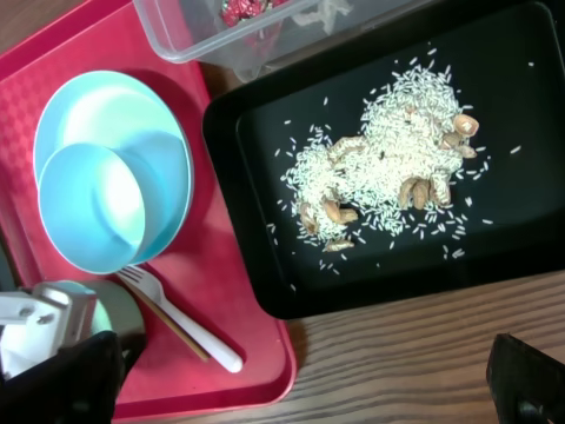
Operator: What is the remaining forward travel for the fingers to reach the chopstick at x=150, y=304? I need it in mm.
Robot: About 245 mm
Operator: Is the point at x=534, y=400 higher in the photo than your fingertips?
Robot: No
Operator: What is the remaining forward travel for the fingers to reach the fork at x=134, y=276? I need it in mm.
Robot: About 255 mm
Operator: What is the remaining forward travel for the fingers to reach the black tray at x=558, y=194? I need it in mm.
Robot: About 180 mm
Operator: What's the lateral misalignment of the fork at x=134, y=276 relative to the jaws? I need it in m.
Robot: Left by 0.18 m
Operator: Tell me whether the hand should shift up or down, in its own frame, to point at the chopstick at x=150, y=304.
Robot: Down
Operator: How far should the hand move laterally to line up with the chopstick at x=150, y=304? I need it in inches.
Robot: Left by 6 in
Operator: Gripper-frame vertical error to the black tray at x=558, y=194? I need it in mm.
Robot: Down by 31 mm
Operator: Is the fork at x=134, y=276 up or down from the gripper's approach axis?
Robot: Down
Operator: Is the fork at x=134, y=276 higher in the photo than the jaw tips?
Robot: Yes
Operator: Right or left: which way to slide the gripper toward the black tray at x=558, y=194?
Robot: Right
